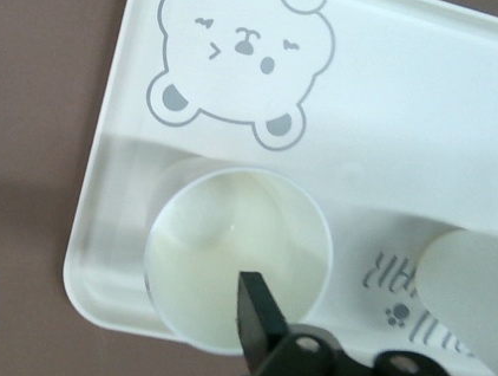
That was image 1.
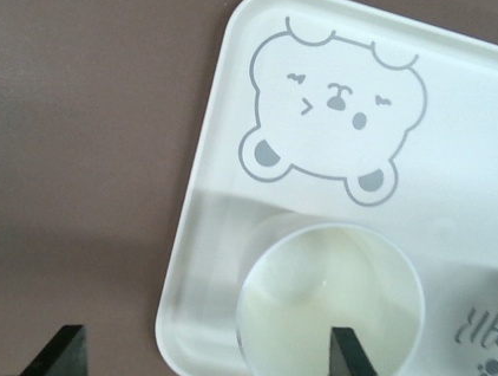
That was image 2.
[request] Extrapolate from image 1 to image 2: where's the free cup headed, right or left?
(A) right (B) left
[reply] A
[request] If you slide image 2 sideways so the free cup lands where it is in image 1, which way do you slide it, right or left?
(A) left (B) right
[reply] A
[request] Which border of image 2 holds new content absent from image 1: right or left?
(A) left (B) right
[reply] A
